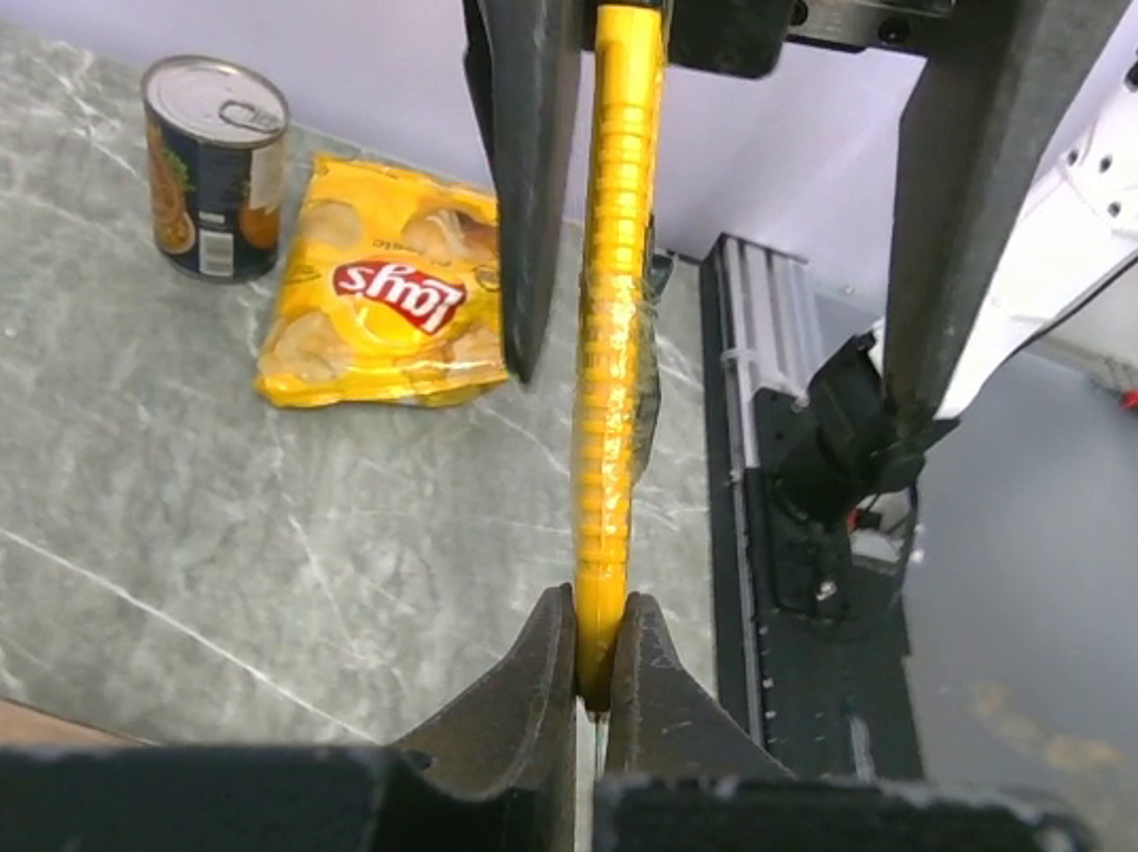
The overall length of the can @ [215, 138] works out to 12.5 centimeters.
